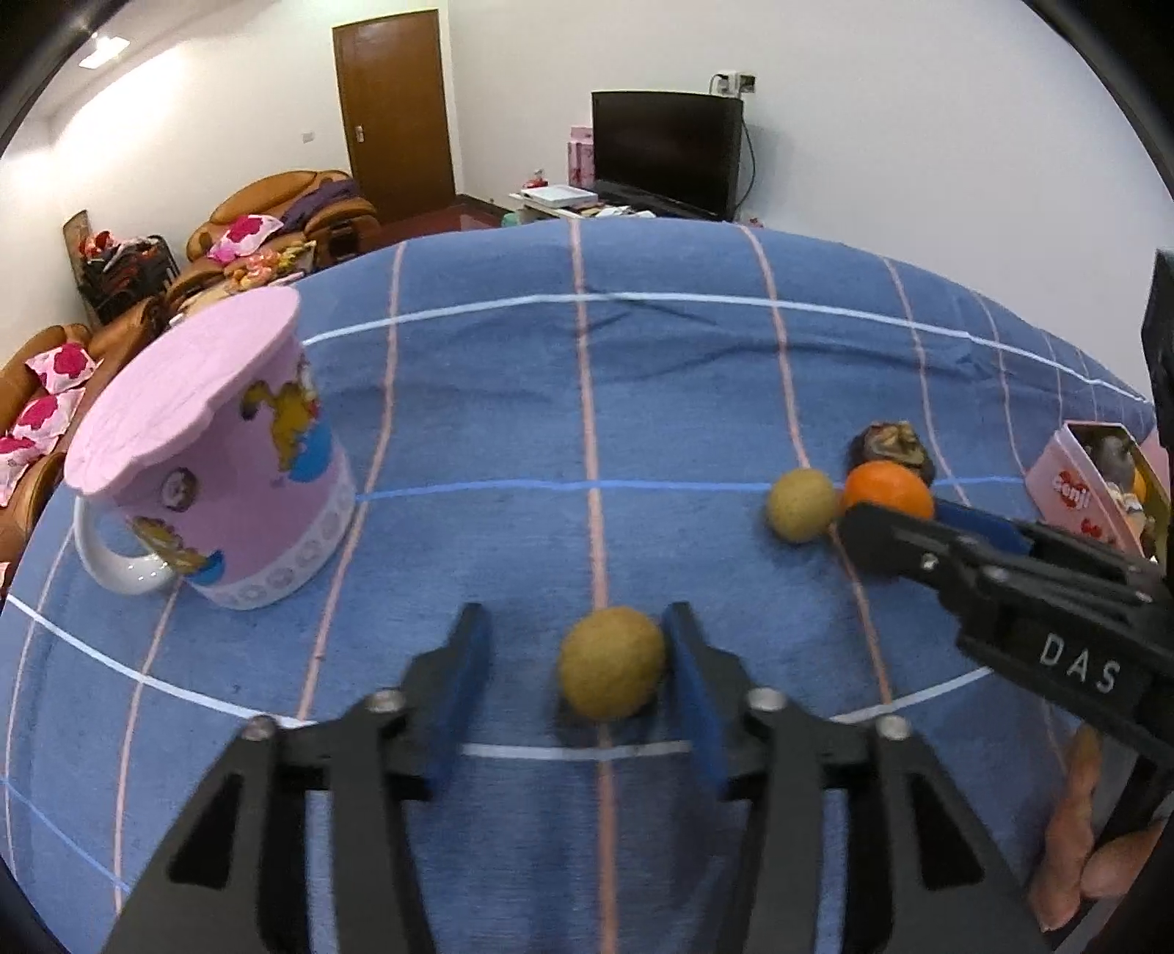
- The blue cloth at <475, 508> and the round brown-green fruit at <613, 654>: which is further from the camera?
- The blue cloth.
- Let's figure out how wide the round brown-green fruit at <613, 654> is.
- 26mm.
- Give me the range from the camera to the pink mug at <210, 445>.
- 86mm.
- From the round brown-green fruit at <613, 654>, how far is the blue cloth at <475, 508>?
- 79mm.
